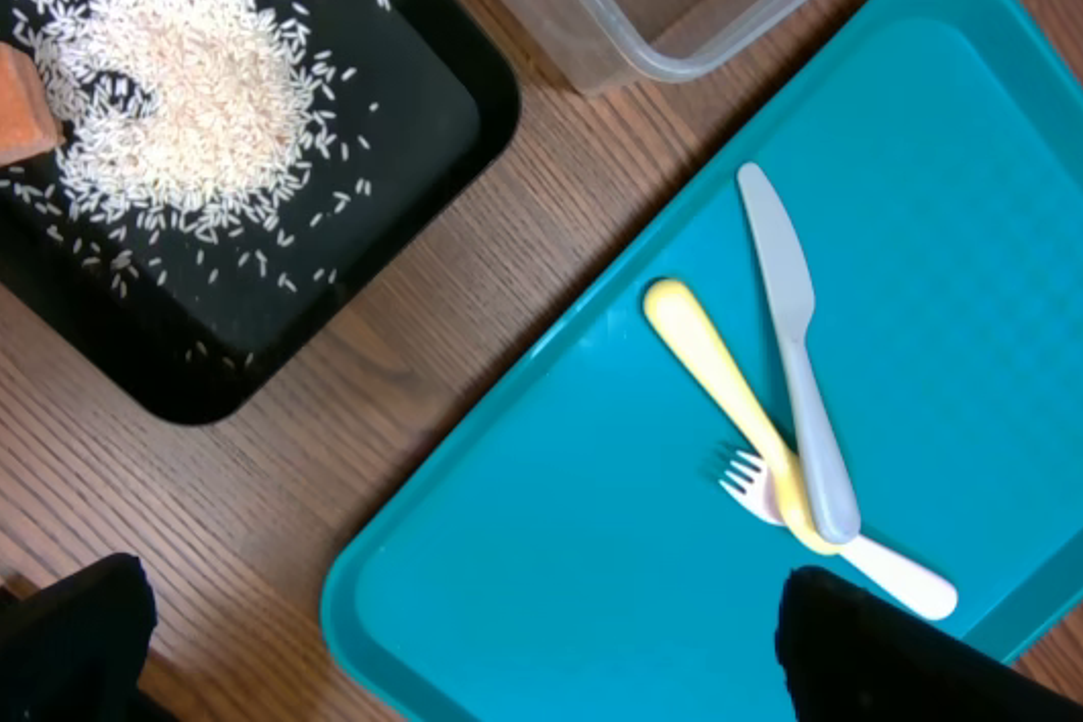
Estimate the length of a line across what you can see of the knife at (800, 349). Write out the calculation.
True size ≈ 18.0 cm
Endpoints: (760, 169), (844, 543)
Size in the image = √((844 − 760)² + (543 − 169)²) = 383 px
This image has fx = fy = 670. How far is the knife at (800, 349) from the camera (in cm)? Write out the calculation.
Distance from the camera = focal length × true size ÷ size in the image = 670 × 18.0 ÷ 383 = 31.5 cm
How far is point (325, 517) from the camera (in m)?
0.306
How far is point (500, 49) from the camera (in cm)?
27.2
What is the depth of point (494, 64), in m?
0.265
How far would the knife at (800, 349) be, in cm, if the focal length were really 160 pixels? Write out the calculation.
Distance from the camera = focal length × true size ÷ size in the image = 160 × 18.0 ÷ 383 = 7.5 cm
